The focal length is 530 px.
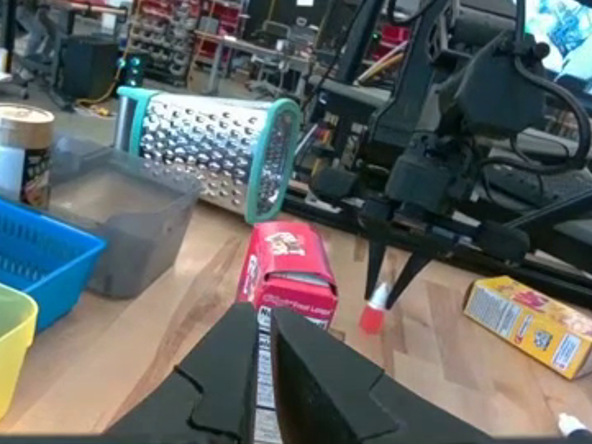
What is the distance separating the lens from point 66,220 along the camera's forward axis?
41.2 centimetres

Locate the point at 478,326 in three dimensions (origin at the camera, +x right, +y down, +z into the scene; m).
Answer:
(0.200, 0.118, 0.628)

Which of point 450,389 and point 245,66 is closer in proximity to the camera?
point 450,389

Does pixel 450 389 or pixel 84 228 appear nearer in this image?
pixel 84 228

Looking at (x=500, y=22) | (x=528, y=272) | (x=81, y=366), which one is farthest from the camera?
(x=528, y=272)

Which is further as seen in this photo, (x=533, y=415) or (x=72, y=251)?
(x=533, y=415)

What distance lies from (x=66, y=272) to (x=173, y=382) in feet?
1.073

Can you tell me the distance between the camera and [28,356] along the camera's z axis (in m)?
0.354

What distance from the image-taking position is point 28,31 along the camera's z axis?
12.018ft

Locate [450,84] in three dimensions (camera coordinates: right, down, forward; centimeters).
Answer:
(11.8, -10.7, 43.9)

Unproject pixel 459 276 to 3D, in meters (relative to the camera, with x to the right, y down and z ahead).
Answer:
(0.214, 0.073, 0.744)

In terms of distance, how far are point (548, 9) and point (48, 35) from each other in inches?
138.50

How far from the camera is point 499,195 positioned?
40.34 inches

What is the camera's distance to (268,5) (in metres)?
3.731

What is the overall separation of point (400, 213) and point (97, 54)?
3.681m

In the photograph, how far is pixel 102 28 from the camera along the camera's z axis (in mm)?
3873

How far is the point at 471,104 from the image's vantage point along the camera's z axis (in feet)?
1.327

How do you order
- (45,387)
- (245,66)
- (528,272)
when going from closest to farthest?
(45,387), (528,272), (245,66)

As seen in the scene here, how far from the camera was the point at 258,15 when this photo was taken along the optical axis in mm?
3765

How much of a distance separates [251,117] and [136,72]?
334.6 centimetres

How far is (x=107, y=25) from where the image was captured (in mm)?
3867

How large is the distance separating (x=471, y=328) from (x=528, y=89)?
29.9cm
